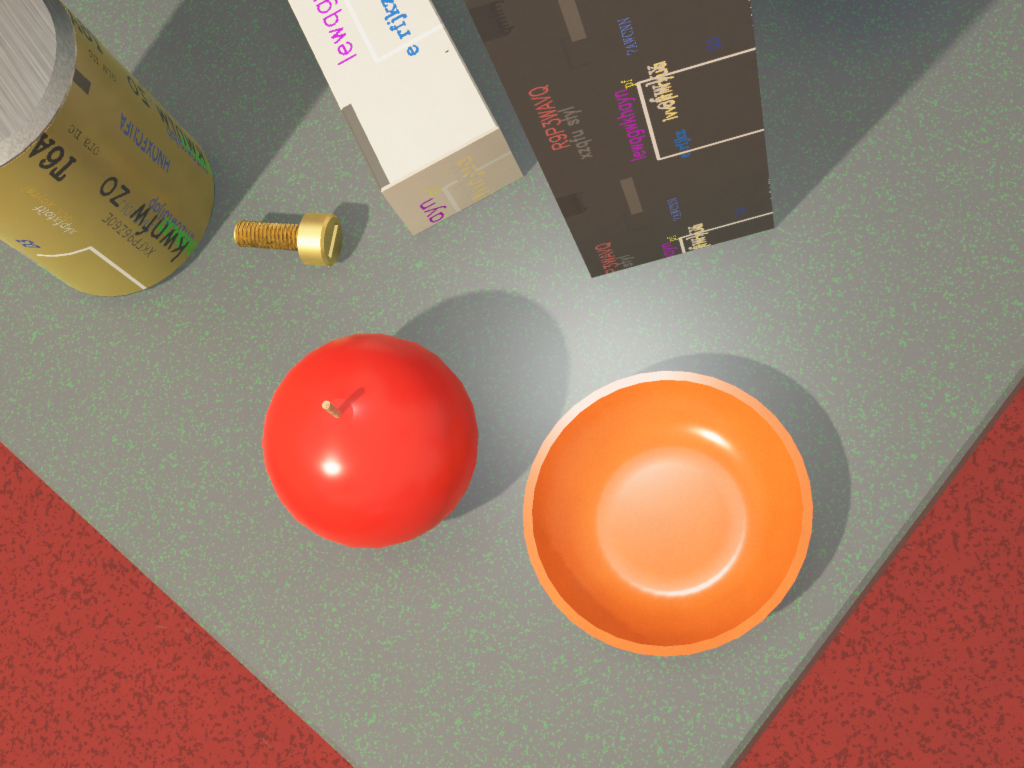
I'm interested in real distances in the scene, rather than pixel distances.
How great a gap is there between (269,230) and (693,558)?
7.62 inches

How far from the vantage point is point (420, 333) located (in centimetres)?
48.3

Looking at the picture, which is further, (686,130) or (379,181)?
(379,181)

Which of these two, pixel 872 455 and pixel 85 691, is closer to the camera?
pixel 872 455

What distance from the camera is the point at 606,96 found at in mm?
362

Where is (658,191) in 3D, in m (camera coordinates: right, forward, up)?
(0.045, 0.421, 0.060)

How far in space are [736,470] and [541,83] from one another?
0.153 meters

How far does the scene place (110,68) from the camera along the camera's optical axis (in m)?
0.444

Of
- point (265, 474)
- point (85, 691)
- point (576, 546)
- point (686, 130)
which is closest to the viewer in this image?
point (686, 130)

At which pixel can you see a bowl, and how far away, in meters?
(667, 513), 0.441 meters

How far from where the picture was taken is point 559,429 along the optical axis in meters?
0.442

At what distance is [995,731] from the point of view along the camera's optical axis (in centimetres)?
97.4

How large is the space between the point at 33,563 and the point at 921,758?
0.751 m

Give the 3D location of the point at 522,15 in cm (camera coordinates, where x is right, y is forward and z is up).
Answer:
(0.2, 32.0, 8.7)

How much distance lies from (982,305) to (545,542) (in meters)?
0.162

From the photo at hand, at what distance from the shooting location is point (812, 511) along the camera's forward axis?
1.367 feet

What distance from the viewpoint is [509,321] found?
0.477 metres

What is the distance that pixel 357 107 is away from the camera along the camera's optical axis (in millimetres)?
470
